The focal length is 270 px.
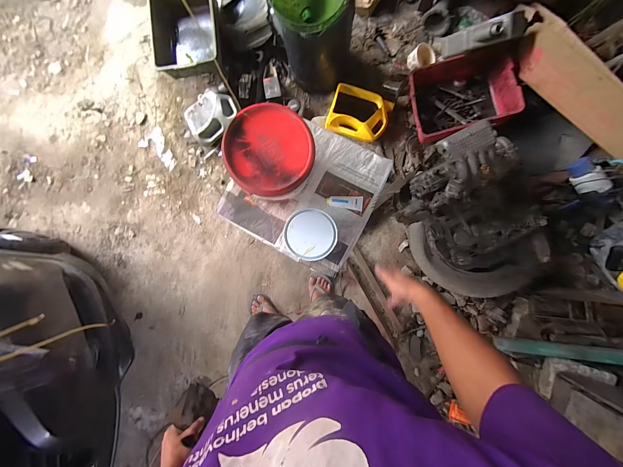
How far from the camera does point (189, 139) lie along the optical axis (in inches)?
58.78

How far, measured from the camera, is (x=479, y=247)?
1.081m

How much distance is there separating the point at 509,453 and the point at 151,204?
5.576ft

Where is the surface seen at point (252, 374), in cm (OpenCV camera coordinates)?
(-8.3, 19.8, 38.2)

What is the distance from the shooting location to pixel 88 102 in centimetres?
150.5

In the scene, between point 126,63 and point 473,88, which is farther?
point 126,63

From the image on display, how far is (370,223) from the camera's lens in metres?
1.453

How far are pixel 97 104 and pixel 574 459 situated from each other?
2103 mm

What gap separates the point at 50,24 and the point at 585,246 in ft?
9.835

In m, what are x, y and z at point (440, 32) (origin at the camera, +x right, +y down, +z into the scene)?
(0.669, -1.038, 1.411)

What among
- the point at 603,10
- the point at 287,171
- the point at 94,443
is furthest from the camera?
the point at 603,10

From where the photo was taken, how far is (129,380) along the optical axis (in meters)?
1.506

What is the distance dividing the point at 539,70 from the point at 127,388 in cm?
253.2

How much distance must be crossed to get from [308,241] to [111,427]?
1196 mm

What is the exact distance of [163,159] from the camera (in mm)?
1500

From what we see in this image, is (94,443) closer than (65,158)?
Yes

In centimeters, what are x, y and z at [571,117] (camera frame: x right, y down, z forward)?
(99.3, -44.4, 104.0)

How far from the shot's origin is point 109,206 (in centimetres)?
152.5

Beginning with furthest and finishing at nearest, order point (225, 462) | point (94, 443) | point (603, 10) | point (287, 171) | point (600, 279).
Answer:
point (603, 10) > point (600, 279) > point (94, 443) > point (287, 171) > point (225, 462)

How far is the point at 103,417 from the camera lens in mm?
1025

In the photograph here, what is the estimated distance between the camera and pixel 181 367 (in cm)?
148.7

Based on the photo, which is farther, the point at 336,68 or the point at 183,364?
the point at 183,364

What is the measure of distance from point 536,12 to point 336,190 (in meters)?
1.374
